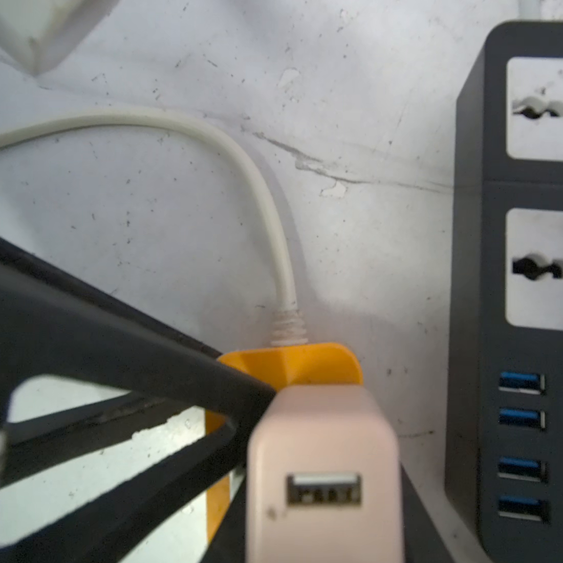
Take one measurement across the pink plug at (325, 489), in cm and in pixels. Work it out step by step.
Physical size ≈ 2.6 cm
Edges: (246, 489), (401, 489)
Size in pixels = 401 - 246 = 155 px
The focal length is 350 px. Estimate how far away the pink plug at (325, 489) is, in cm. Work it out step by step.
Distance = focal length * physical size / size in pixels = 350 * 2.6 / 155 = 5.9 cm
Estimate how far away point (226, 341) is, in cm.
13.9
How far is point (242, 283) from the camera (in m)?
0.143
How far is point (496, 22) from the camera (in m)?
0.152
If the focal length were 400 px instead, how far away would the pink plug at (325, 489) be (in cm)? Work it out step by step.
Distance = focal length * physical size / size in pixels = 400 * 2.6 / 155 = 6.7 cm
